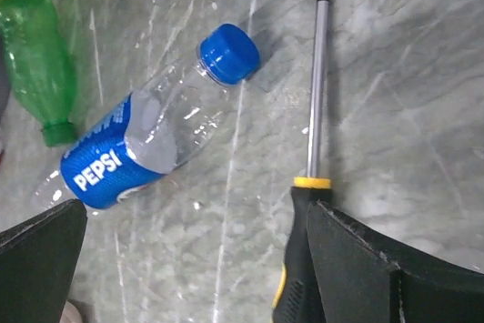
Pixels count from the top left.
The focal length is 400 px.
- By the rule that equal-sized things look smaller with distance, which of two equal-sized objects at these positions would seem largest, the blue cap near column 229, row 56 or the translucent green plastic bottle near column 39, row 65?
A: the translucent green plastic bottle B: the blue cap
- B
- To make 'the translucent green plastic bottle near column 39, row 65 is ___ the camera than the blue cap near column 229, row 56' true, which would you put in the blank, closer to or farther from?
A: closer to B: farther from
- B
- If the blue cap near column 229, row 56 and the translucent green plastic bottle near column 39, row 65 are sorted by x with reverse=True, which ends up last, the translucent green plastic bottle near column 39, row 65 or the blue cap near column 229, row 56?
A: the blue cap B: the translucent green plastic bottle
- B
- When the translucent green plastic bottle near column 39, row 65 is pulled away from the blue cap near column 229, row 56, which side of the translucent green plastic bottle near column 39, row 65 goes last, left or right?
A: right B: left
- A
